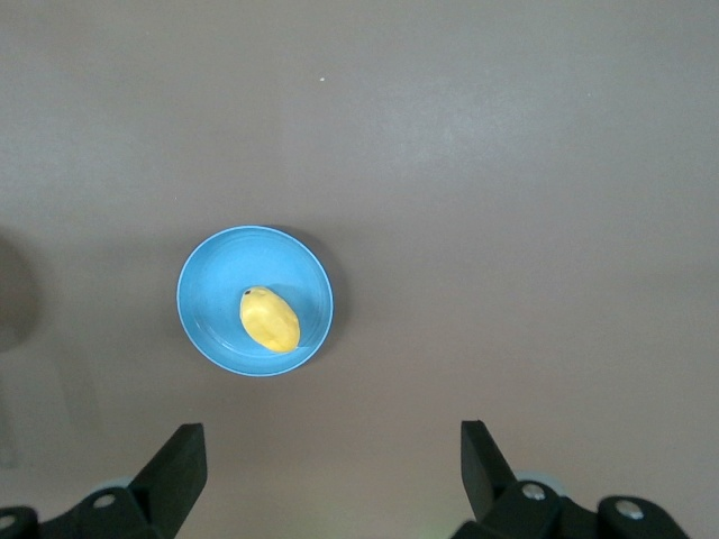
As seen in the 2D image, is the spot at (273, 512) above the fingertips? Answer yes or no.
No.

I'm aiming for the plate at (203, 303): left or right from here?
To center on the plate at (203, 303), the arm must translate left.

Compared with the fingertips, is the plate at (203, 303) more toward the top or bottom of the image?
The plate at (203, 303) is nearer the top of the image than the fingertips.

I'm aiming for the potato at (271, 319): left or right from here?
To center on the potato at (271, 319), the arm must translate left.

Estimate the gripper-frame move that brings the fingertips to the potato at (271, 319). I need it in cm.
Using the gripper's own axes, the move from the fingertips to the potato at (271, 319) is 9.4 cm left, 3.8 cm down and 35.0 cm forward.

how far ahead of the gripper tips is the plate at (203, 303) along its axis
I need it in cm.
In the pointing direction, the distance still to close between the jaws and the plate at (203, 303) is 40.3 cm.

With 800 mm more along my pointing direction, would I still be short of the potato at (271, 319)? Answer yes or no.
No

